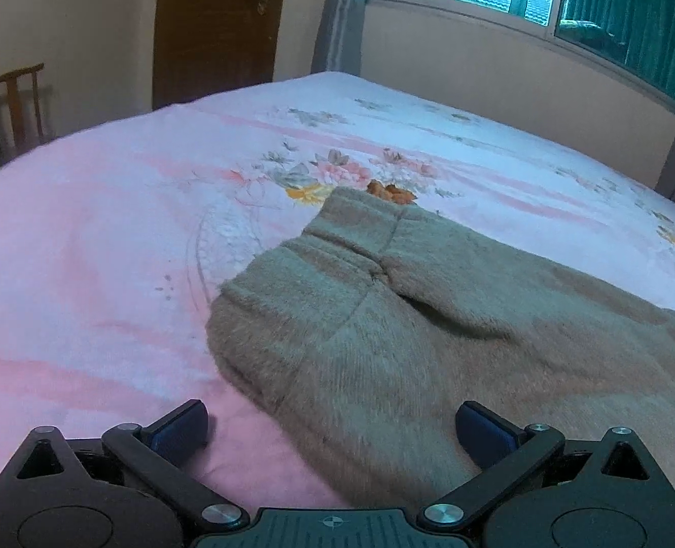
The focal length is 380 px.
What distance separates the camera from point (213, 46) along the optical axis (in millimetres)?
1648

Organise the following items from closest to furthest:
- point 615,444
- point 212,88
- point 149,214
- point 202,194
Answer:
point 615,444 < point 149,214 < point 202,194 < point 212,88

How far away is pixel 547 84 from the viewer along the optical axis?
51.09 inches

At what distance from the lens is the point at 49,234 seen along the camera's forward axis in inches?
8.47

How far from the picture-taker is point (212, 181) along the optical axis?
1.026 feet

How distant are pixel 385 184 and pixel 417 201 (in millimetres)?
41

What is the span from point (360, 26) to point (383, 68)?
0.738ft

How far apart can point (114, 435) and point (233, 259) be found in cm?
14.9

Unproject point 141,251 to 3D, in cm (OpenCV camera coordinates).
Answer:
(-12.1, -1.6, 21.3)

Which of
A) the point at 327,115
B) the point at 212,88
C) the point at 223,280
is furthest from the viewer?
the point at 212,88

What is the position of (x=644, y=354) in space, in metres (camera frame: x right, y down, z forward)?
(0.195, 0.044, 0.177)

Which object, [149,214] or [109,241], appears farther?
[149,214]

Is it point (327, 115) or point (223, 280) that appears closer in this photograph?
point (223, 280)

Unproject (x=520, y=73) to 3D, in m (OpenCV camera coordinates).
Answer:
(0.775, -0.877, 1.319)

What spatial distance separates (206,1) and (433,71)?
1219mm

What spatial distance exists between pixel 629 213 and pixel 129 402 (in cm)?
73.1

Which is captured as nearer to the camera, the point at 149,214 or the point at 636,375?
the point at 636,375

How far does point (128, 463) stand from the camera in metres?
0.069

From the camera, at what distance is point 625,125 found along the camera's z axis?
123.4 centimetres

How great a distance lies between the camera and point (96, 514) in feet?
0.157

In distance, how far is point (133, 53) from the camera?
5.450 feet

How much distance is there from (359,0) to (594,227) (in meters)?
1.473

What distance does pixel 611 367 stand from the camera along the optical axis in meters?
0.165
